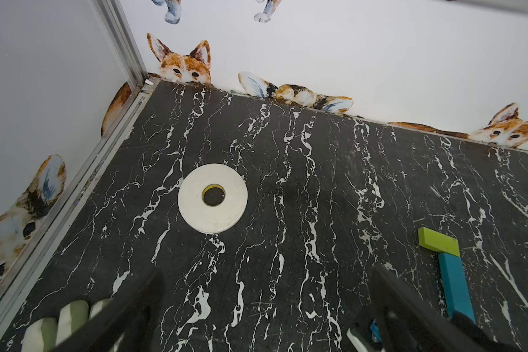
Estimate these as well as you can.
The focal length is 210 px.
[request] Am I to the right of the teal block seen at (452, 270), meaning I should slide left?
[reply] no
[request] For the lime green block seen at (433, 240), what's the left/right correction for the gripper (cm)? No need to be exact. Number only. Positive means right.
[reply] 29
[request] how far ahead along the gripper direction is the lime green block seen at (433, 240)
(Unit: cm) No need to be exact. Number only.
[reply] 21
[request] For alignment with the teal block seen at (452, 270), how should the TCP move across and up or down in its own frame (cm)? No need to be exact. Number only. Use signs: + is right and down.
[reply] [30, 22]
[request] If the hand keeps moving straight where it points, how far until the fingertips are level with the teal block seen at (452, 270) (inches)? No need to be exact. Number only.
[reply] 7
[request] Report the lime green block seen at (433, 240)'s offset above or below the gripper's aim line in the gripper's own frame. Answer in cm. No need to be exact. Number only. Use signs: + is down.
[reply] 20
